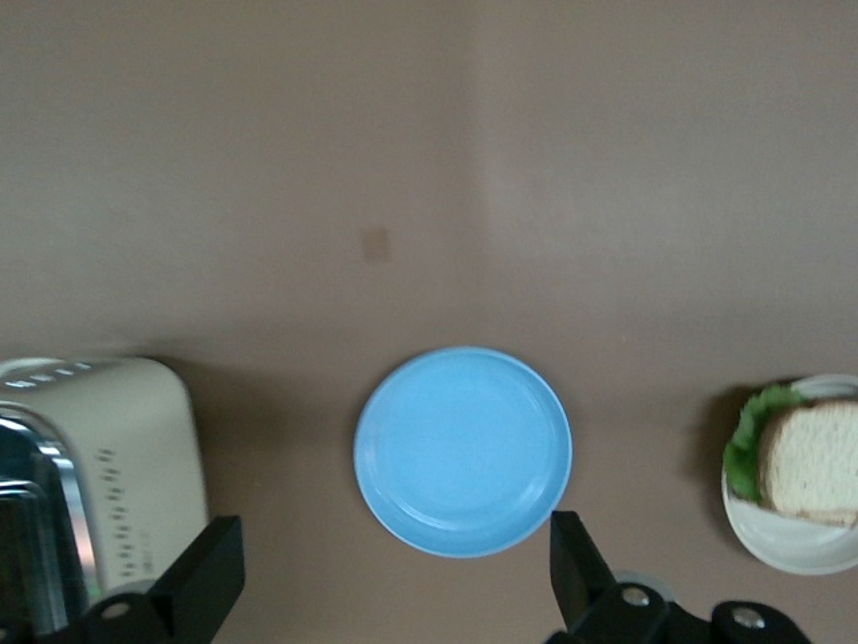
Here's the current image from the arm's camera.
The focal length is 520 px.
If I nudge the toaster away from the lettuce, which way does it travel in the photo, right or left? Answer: left
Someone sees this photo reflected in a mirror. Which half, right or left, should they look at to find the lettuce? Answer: left
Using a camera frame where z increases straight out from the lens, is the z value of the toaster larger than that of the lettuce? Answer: no
